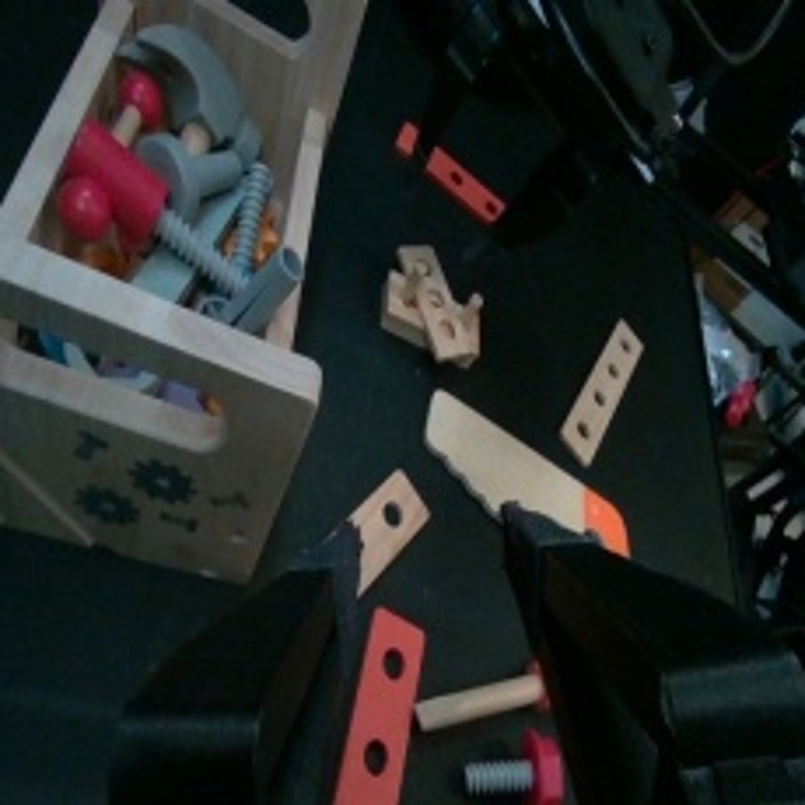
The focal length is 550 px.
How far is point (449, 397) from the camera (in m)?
0.362
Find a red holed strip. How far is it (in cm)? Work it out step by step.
Pixel: (365, 803)
Opposite edges: (343, 750), (405, 760)
Span in pixels = sqrt((405 - 343)**2 + (760 - 750)**2) = 63 px
Real span ~ 3.1 cm
Depth = focal length * real span / span in pixels = 550 * 3.1 / 63 = 27.1 cm
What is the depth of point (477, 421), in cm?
36.5
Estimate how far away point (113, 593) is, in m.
0.237
